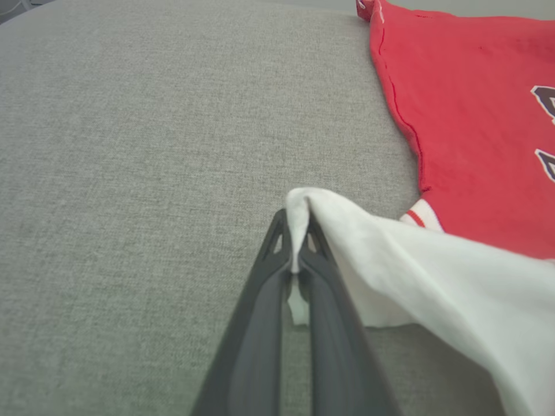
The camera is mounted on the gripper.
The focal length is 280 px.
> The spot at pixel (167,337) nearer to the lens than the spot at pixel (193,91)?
yes
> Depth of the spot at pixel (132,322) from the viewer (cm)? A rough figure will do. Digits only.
11
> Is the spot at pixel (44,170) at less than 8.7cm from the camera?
no
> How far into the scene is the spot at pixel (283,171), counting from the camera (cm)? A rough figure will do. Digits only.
15
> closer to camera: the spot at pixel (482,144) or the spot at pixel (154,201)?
spot at pixel (154,201)
